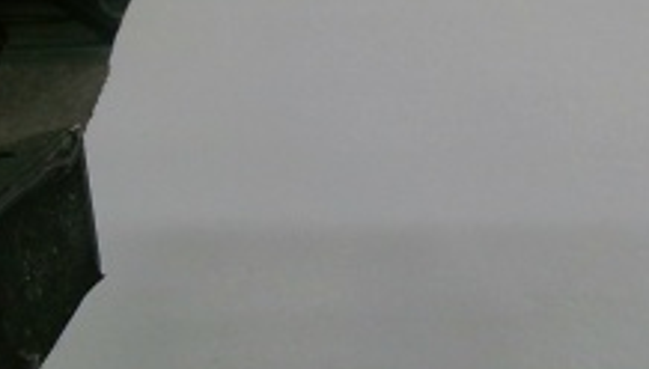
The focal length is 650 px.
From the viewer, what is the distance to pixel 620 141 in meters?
0.187

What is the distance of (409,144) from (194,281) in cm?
7.2

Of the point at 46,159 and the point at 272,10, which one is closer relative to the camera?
the point at 46,159

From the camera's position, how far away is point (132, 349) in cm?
14.5

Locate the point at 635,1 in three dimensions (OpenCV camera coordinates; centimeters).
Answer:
(11.9, -7.0, 23.8)

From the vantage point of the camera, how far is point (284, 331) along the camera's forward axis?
0.147 meters

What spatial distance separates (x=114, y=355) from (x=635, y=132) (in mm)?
155

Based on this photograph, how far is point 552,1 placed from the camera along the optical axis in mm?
238

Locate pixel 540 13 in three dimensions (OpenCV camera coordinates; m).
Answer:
(0.080, -0.064, 0.234)

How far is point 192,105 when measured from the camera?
7.87 inches

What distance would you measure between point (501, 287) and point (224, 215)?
72 mm

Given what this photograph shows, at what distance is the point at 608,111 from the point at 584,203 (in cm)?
4.1

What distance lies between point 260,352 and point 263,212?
0.040 metres

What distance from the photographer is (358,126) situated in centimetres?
19.3

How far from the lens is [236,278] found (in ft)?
0.514

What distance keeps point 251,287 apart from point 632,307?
8.9 centimetres

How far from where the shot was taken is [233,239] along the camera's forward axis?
164 mm

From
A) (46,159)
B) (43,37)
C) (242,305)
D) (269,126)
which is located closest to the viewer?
(46,159)

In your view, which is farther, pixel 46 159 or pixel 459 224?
pixel 459 224

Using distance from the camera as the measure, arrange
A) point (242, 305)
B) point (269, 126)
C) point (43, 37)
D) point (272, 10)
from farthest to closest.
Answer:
point (43, 37)
point (272, 10)
point (269, 126)
point (242, 305)

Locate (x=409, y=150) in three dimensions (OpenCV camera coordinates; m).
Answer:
(0.025, -0.010, 0.185)

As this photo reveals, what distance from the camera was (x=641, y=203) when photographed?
171 mm

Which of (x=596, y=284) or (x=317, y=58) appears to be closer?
(x=596, y=284)
